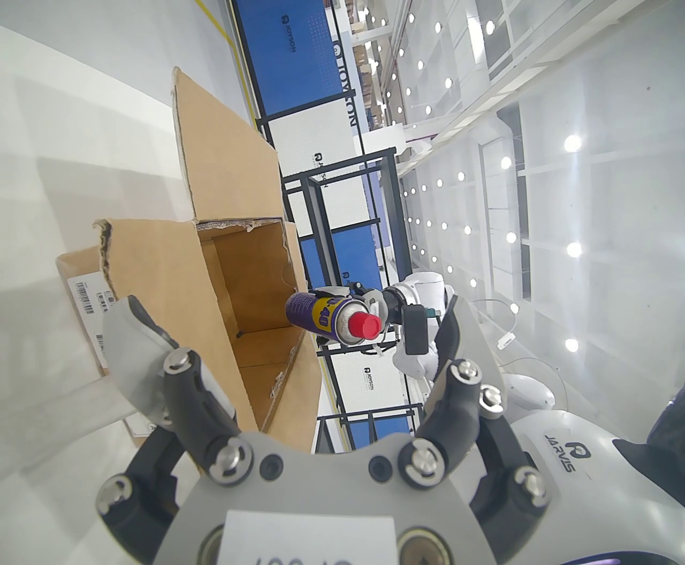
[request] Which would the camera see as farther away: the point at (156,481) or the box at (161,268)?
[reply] The box at (161,268) is further away.
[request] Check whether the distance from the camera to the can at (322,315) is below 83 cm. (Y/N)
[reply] Y
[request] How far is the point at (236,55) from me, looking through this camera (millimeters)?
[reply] The camera is 2631 mm from the point at (236,55).
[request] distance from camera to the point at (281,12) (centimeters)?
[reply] It's roughly 256.5 cm from the lens.
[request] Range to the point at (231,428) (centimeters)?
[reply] Its depth is about 7.4 cm.
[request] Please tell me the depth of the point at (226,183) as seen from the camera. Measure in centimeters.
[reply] About 26.1 cm.
